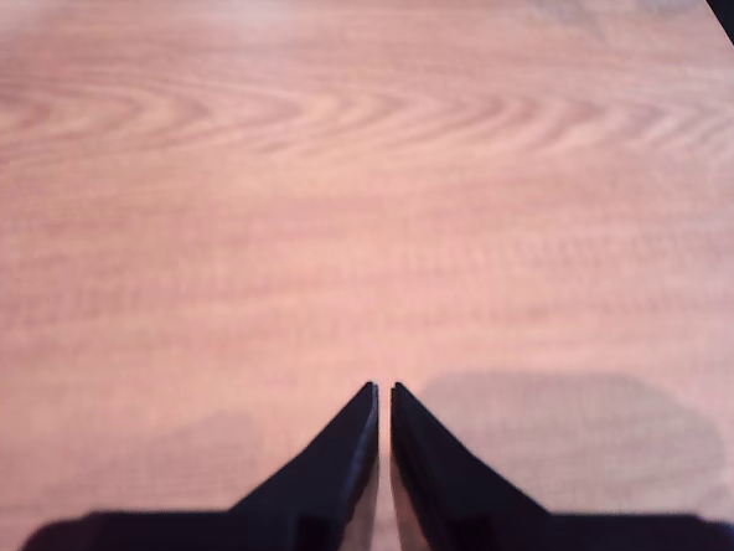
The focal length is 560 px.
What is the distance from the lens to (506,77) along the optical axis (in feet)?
0.872

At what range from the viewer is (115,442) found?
6.94 inches

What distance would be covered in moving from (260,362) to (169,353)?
0.031 meters

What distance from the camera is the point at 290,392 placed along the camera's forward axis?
0.610 ft

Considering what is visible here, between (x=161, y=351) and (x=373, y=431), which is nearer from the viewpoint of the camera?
(x=373, y=431)

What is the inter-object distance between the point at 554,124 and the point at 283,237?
0.434 feet

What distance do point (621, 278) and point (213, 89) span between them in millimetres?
189

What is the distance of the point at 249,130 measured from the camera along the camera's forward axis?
0.795 ft

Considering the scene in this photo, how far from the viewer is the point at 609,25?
28.8 centimetres

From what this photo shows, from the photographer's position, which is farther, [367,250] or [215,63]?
[215,63]

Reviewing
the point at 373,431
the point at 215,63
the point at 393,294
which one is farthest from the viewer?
the point at 215,63

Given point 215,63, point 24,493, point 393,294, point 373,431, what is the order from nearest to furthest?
point 373,431 → point 24,493 → point 393,294 → point 215,63

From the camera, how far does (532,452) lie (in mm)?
179

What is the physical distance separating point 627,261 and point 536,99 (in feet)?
0.292

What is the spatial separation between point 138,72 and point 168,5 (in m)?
0.048

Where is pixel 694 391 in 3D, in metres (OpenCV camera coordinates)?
(0.112, 0.040, 0.192)

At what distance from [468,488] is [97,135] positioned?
0.218m

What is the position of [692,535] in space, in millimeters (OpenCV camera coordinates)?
(31, 25, 54)

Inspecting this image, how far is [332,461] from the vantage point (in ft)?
0.304

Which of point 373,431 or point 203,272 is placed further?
point 203,272

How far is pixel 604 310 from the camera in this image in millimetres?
206

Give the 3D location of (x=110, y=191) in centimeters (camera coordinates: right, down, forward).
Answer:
(-10.0, -3.3, 22.3)

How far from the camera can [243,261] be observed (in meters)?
0.210
